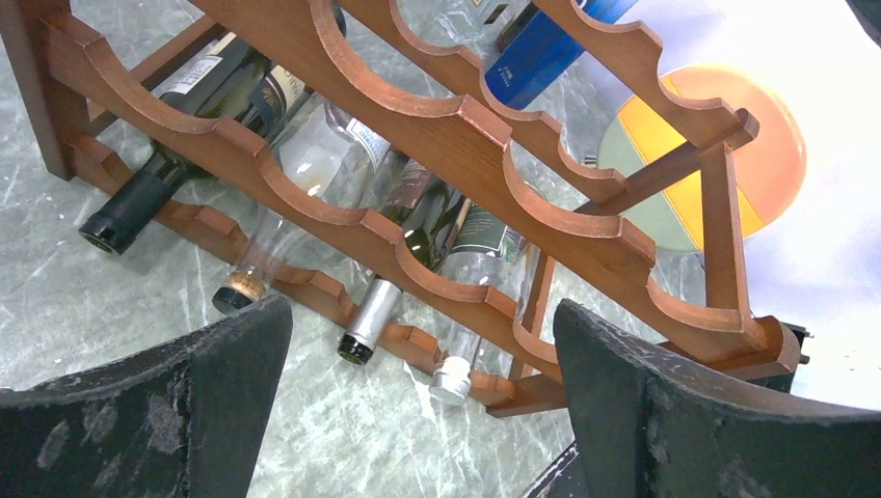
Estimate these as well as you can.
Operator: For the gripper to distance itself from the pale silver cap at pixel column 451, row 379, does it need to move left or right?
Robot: Left
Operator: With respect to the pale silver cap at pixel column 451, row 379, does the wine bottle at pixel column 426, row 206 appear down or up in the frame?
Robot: Up
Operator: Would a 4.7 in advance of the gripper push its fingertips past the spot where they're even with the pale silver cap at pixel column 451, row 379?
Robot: Yes
